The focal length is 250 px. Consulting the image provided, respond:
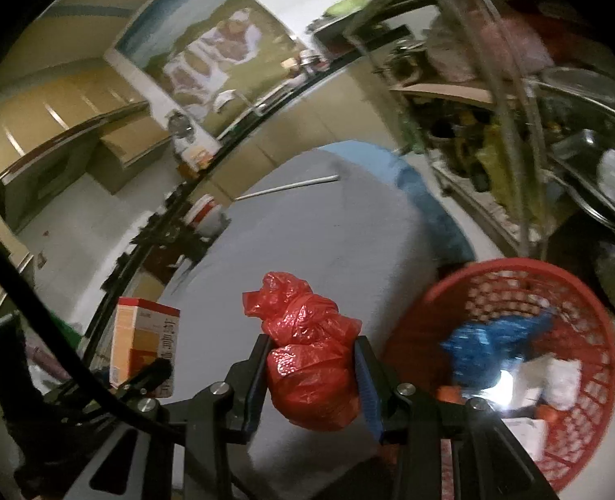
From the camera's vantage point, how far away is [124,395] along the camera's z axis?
4.06 inches

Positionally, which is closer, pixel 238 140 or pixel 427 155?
pixel 427 155

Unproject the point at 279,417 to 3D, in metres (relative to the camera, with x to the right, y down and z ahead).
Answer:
(-0.026, 0.151, 0.190)

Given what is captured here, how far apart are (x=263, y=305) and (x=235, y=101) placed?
6.853 feet

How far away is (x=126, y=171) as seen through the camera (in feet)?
4.595

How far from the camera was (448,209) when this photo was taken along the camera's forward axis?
1024mm

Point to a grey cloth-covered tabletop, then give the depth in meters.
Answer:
(326, 231), 0.348 meters

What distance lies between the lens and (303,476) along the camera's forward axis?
0.159 m

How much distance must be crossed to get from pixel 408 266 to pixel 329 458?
7.68 inches

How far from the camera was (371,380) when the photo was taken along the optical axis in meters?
0.081

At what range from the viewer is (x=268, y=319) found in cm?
12.4

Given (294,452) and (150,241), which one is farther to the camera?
(150,241)

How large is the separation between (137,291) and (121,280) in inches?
3.35

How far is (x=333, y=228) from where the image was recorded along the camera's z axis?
0.340 m

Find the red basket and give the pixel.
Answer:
[582,313]

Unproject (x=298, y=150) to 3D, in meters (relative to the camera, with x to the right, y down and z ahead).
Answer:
(-0.057, -0.660, 1.573)

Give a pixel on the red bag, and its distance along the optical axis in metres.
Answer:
[309,354], 0.102 metres

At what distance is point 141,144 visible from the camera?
1.534 m

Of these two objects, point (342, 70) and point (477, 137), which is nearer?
point (477, 137)

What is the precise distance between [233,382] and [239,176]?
1755 millimetres
